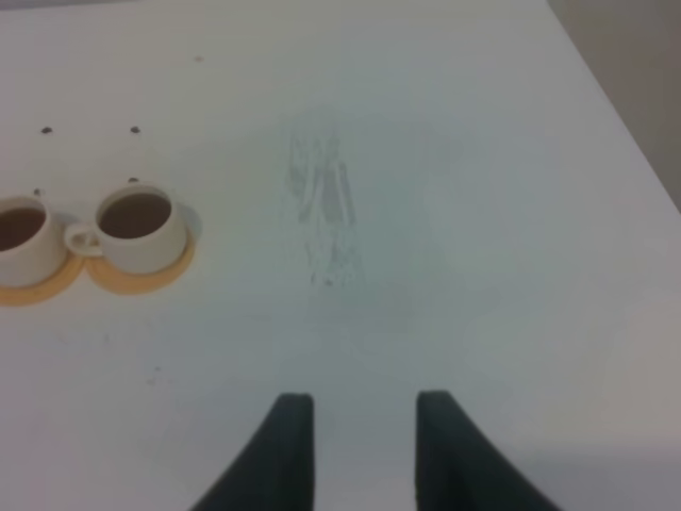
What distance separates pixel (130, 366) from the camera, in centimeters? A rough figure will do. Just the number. 37
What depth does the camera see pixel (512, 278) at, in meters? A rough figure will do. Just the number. 0.41
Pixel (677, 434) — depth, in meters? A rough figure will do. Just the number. 0.34
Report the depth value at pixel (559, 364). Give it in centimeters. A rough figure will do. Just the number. 37
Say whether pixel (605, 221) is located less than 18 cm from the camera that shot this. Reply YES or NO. NO
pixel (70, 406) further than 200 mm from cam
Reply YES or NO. YES
